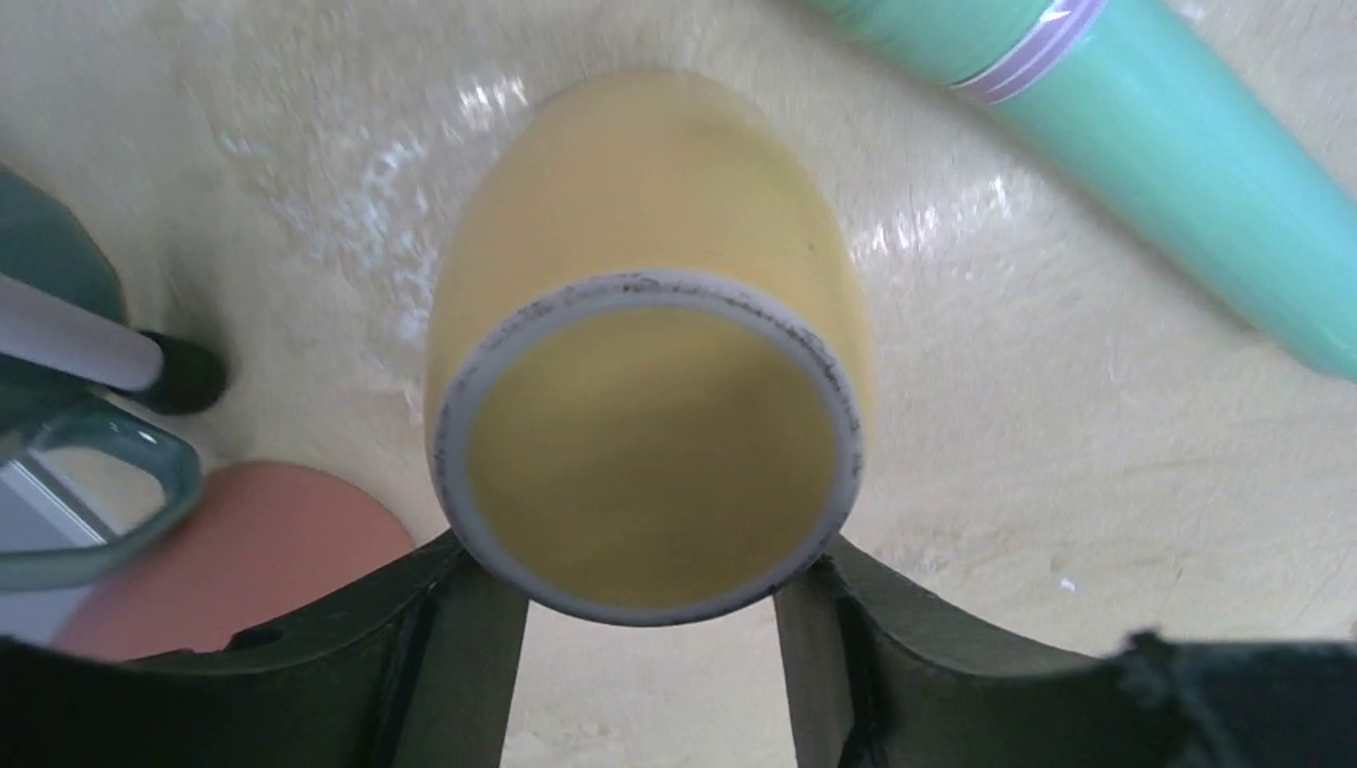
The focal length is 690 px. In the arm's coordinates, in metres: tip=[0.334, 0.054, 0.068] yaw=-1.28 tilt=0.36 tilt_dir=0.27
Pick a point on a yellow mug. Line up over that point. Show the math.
Yellow mug: at (647, 404)
Where the gripper would land: (658, 381)
Gap right in the picture ≈ 0.001 m
Gap up in the picture ≈ 0.050 m (as if seen from straight overhead; perspective puts the point's pixel below the landing spot)
Picture right, in the arm's axes = (cos(yaw), sin(yaw)) = (cos(-1.28), sin(-1.28)) = (0.287, -0.958)
Picture up, in the arm's axes = (-sin(yaw), cos(yaw)) = (0.958, 0.287)
Move = gap right * picture right + gap up * picture up = 0.001 * (0.287, -0.958) + 0.050 * (0.958, 0.287) = (0.048, 0.013) m
Target = tip + move = (0.334, 0.054) + (0.048, 0.013) = (0.382, 0.067) m
Distance to move = sqrt(0.048^2 + 0.013^2) = 0.050 m
Lined up before moving (within 0.02 m)? 0.050 >= 0.02, so no
